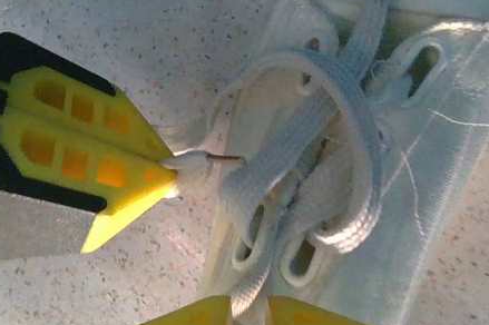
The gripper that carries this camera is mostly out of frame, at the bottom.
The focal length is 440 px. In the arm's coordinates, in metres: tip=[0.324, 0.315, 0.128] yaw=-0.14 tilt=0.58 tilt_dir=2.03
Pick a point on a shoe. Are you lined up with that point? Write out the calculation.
Shoe: pixel (372, 89)
Spot straight below the gripper: (293, 273)
Offset right in the picture ≈ 0.021 m
Offset up in the picture ≈ 0.056 m
Picture right, in the arm's axes = (cos(yaw), sin(yaw)) = (cos(-0.14), sin(-0.14)) = (0.990, -0.140)
Picture up, in the arm's axes = (-sin(yaw), cos(yaw)) = (0.140, 0.990)
Move = offset right × picture right + offset up × picture up = 0.021 × (0.990, -0.140) + 0.056 × (0.140, 0.990) = (0.029, 0.053) m
New position = tip + move = (0.324, 0.315) + (0.029, 0.053) = (0.353, 0.368) m
Distance to move = √(0.029² + 0.053²) = 0.060 m
Lined up (within 0.02 m)? 0.060 ≥ 0.02, so no
